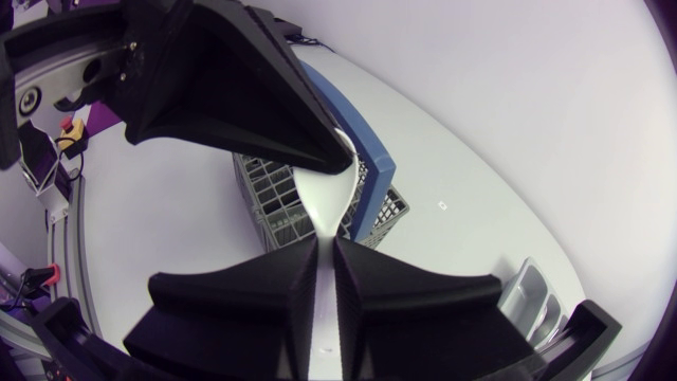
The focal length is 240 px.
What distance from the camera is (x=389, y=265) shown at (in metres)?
0.061

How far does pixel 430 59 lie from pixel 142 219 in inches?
30.20

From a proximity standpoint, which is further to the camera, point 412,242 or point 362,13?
point 362,13

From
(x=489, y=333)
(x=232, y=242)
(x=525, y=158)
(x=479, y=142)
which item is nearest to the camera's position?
(x=489, y=333)

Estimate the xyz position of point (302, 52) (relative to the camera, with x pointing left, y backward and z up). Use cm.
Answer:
(10.0, -80.9, 47.1)

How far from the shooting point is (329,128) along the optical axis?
0.083m

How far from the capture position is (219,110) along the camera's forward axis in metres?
0.078

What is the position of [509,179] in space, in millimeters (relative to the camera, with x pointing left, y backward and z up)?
(-493, -523, -3)

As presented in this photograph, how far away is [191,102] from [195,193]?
32.8 centimetres

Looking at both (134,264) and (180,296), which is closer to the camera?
(180,296)

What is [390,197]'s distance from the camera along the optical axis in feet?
0.869

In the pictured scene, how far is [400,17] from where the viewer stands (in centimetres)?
58.4

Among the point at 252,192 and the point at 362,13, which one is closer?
the point at 252,192

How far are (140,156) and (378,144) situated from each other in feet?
1.526

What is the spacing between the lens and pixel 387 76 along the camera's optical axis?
728mm

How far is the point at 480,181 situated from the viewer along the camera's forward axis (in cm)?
49.8

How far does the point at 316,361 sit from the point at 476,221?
0.386 metres

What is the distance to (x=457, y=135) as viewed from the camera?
615mm

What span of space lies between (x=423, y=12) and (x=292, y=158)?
68.9 centimetres

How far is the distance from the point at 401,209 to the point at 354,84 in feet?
1.763

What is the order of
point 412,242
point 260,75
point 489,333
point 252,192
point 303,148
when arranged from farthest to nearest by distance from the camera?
1. point 412,242
2. point 252,192
3. point 303,148
4. point 260,75
5. point 489,333

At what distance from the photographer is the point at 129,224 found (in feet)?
0.927

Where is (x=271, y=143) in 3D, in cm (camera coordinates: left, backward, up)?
(2.1, -8.5, 1.3)
